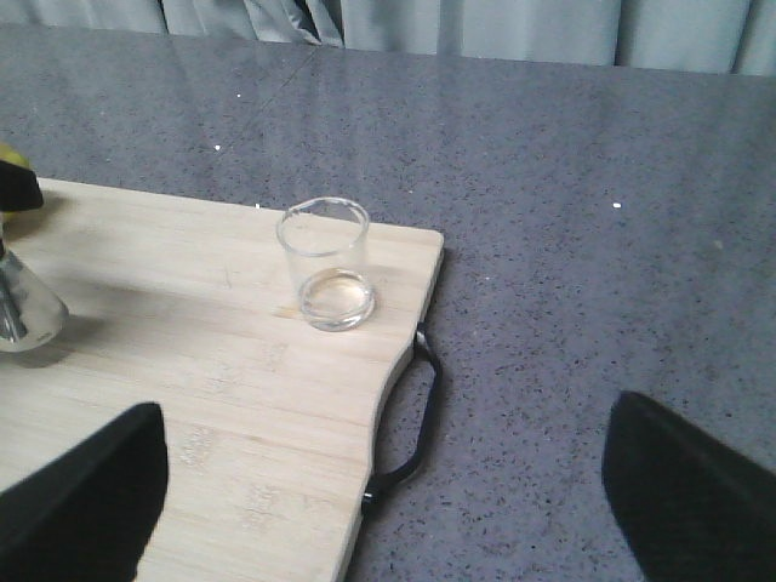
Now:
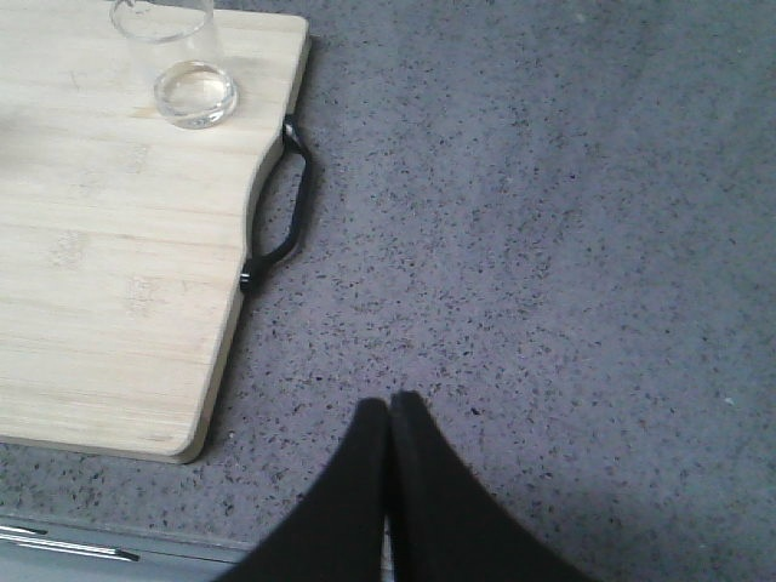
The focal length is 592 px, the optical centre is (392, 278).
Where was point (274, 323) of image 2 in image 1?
[392, 555]
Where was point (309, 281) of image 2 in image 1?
[433, 508]
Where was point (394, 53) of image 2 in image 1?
[525, 268]
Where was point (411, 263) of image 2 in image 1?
[547, 499]
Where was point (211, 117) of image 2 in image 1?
[348, 320]
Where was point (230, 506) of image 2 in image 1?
out of view
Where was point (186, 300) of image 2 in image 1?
[305, 518]
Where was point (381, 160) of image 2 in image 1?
[511, 375]
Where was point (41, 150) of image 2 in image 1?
[189, 342]
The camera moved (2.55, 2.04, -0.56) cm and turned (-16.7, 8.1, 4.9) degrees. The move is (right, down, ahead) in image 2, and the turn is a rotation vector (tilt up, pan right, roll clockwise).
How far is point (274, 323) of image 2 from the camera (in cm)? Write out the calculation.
Same point in image 1: (392, 555)
Lens distortion: small
Corrected for the turn = (392, 555) rotated by (16.7, -8.1, -4.9) degrees = (326, 369)
Disparity in x = 326 - 274 = 52 px
Pixels from centre = 326 - 392 = -66 px
Depth = (focal length · move right - pixels from centre · move ahead) / disparity = (592 · 2.55 - (-66) · (-0.56)) / 52 = (1509.6 - 36.96) / 52 = 1472.64 / 52 = 28.3 cm
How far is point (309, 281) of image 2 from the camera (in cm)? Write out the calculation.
Same point in image 1: (433, 508)
Lens distortion: small
Corrected for the turn = (433, 508) rotated by (16.7, -8.1, -4.9) degrees = (360, 324)
Disparity in x = 360 - 309 = 51 px
Pixels from centre = 360 - 392 = -32 px
Depth = (focal length · move right - pixels from centre · move ahead) / disparity = (592 · 2.55 - (-32) · (-0.56)) / 51 = (1509.6 - 17.92) / 51 = 1491.68 / 51 = 29.2 cm
